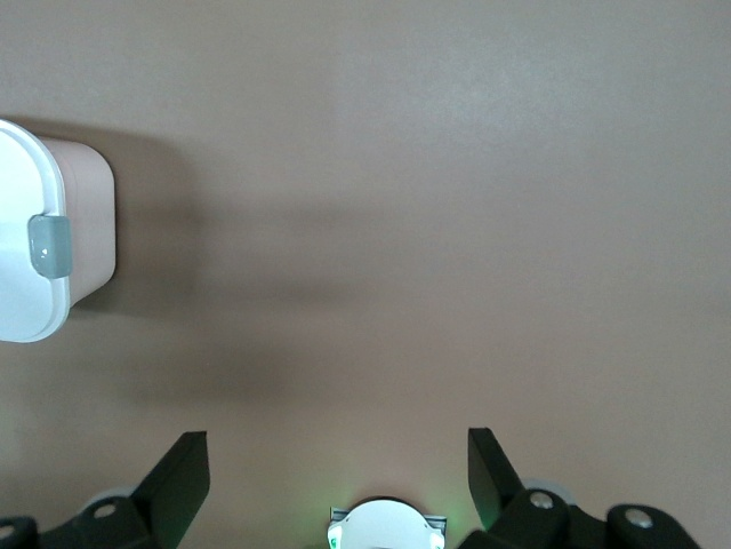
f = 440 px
lateral correction for the grey clip at (48, 248): 308 millimeters to the left
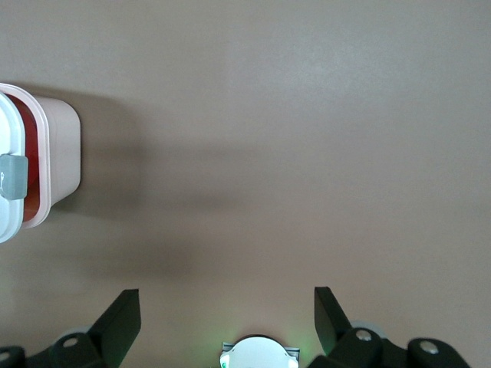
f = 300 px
lateral correction for the narrow red strip at (31, 164): 321 millimeters to the left
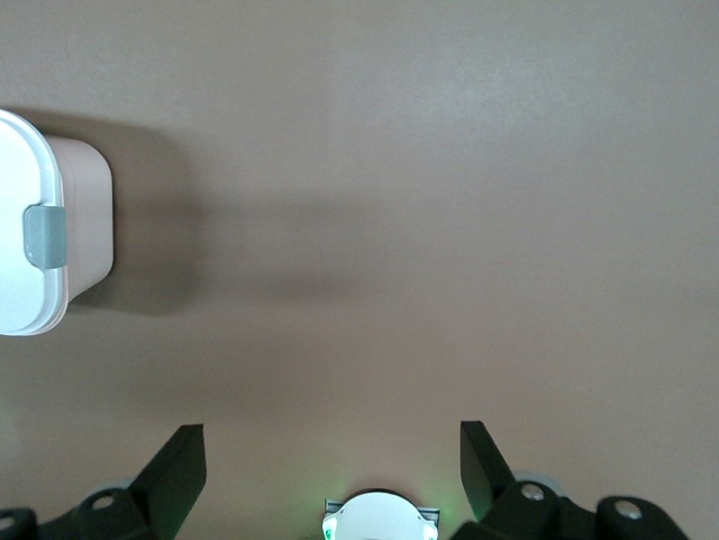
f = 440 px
lateral correction for the box at (51, 241): 304 millimeters to the left
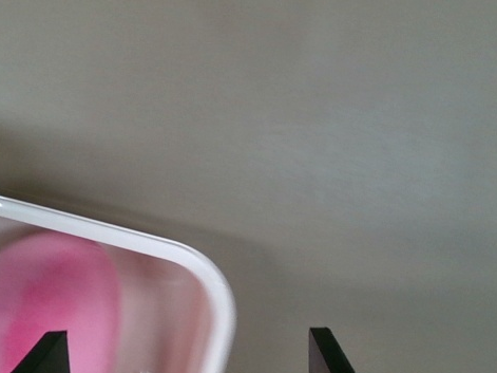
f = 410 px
lateral correction for the toy at (14, 323): 143 millimeters to the left
